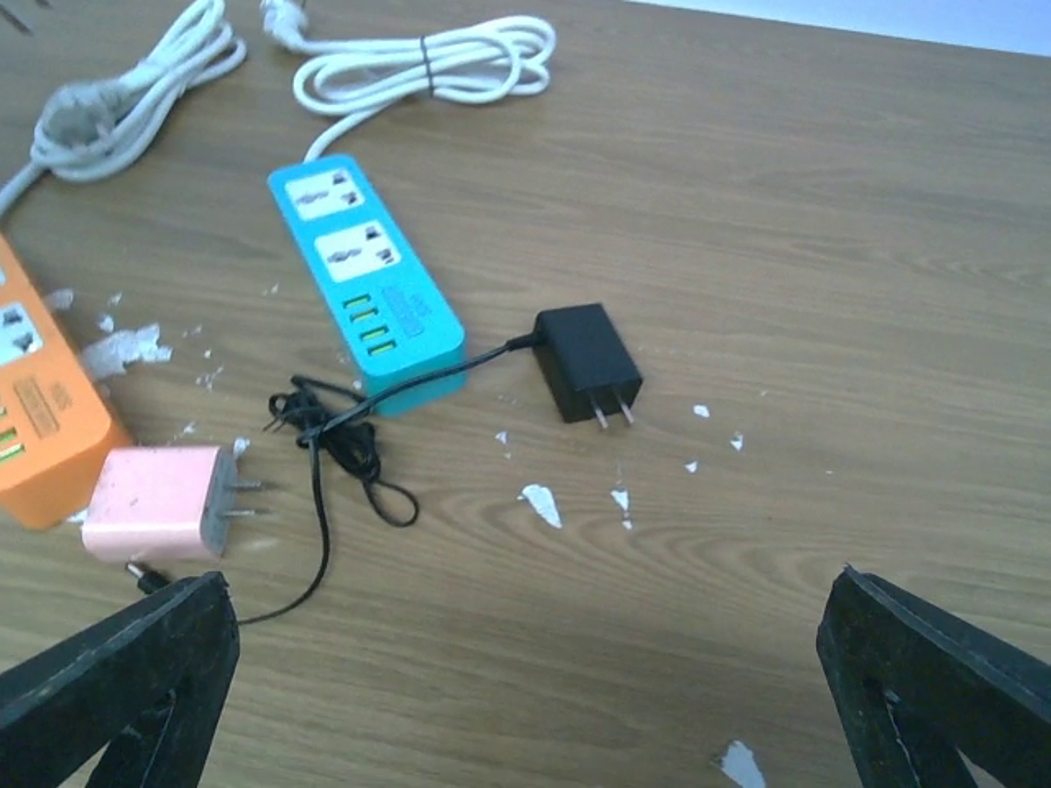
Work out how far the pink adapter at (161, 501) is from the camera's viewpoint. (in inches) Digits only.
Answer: 9.3
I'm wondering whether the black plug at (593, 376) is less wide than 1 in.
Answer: No.
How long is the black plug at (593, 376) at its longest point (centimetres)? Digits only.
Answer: 5.4
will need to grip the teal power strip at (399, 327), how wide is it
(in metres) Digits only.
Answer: 0.049
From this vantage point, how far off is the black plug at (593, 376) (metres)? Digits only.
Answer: 0.281
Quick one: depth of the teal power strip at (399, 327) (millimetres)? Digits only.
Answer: 288
